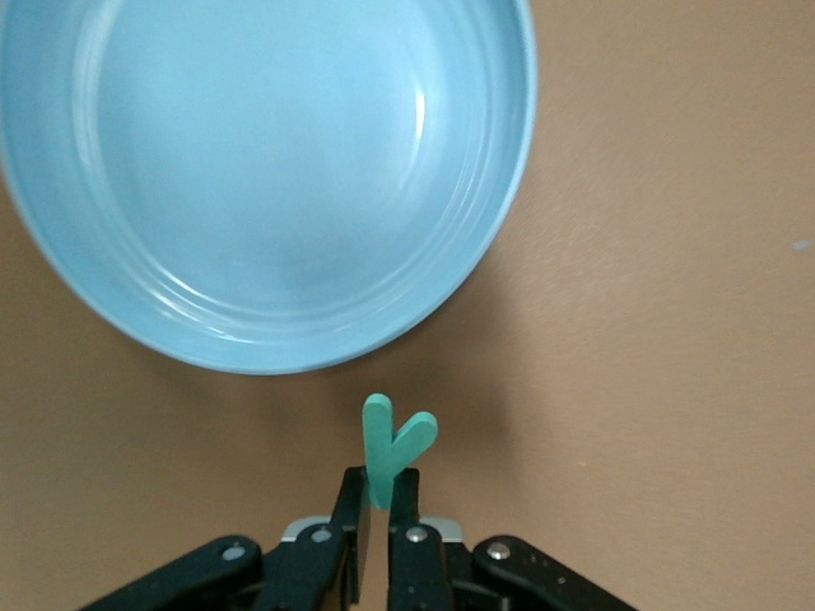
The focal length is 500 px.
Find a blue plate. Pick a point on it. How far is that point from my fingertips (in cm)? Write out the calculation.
Where the fingertips would meet: at (380, 497), depth ≈ 16.4 cm
Blue plate: at (264, 183), depth ≈ 19.7 cm
Ahead = object depth − fingertip depth = 19.7 − 16.4 = 3.3 cm
Right of the fingertips ≈ -4.8 cm
Down from the fingertips ≈ -11.3 cm
Distance = √(ahead² + right² + down²) = √(3.3² + (-4.8)² + (-11.3)²) = 12.7 cm
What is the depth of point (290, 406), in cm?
21.2
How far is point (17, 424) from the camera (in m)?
0.227
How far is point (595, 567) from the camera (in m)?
0.206
